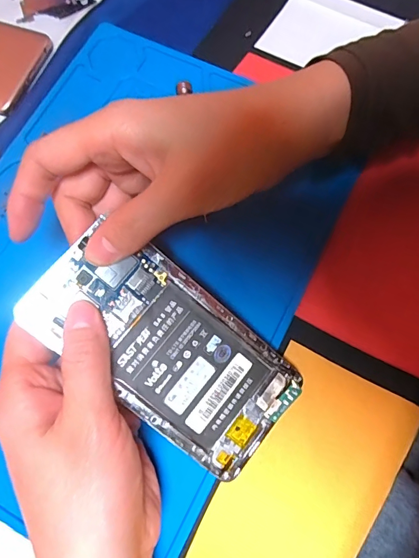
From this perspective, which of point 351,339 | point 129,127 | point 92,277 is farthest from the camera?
point 351,339

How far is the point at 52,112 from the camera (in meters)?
0.300

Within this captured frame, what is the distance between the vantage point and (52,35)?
0.320 metres

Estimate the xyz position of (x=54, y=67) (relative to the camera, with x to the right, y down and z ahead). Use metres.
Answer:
(-0.119, -0.162, 0.313)

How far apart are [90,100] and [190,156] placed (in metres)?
0.170

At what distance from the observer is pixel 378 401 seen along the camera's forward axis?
242 mm

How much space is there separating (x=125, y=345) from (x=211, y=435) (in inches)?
2.60

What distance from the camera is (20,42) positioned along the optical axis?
1.030 ft

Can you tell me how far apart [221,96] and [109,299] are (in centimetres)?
11.0

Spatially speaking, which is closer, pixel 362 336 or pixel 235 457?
pixel 235 457

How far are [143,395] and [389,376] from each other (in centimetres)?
14.3

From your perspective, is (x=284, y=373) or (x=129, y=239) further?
(x=284, y=373)

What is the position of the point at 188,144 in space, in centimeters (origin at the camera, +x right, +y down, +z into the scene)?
(-0.9, -5.8, 17.6)

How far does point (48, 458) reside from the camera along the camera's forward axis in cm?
16.6

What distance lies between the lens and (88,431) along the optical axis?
17.0 cm

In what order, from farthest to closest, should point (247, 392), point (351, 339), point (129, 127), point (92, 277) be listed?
point (351, 339) → point (247, 392) → point (92, 277) → point (129, 127)

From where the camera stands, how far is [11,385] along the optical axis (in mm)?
181

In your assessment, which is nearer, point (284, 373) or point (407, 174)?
point (284, 373)

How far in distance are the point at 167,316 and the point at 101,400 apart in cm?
5.6

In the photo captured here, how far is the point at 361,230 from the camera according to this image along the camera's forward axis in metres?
0.272

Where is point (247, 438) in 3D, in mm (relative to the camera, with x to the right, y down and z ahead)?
(20, 85, 223)

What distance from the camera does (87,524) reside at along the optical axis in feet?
0.528

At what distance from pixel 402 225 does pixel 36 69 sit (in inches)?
11.38
